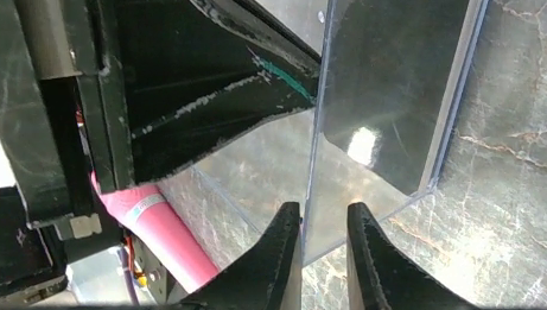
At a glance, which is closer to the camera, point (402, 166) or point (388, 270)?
point (388, 270)

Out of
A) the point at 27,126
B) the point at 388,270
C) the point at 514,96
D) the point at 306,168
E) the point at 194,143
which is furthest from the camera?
the point at 306,168

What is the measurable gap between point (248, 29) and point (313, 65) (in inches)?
1.52

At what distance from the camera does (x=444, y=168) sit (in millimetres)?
172

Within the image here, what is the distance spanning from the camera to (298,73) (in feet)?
0.548

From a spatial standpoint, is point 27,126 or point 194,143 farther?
point 194,143

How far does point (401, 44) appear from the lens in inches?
5.23

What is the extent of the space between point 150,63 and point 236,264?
6.6cm

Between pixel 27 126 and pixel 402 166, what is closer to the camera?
pixel 27 126

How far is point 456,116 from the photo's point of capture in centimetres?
16.2

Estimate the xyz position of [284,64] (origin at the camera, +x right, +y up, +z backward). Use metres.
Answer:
(0.004, 0.028, -0.161)

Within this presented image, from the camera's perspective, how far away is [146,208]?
0.417 m

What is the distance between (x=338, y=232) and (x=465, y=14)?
75mm

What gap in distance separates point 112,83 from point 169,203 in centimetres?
30.4

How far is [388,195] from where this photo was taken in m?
0.169

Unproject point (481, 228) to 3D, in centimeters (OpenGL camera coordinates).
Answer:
(7.0, -2.5, -16.7)

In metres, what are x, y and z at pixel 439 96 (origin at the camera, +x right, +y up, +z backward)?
(0.052, 0.018, -0.156)

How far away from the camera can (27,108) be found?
4.42 inches

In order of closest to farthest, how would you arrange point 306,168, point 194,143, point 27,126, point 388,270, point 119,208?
point 388,270 < point 27,126 < point 194,143 < point 306,168 < point 119,208

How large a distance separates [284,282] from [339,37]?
0.060 m

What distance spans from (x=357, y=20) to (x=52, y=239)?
415 mm

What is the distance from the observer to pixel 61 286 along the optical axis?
473mm

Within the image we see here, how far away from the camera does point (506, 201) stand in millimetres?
155
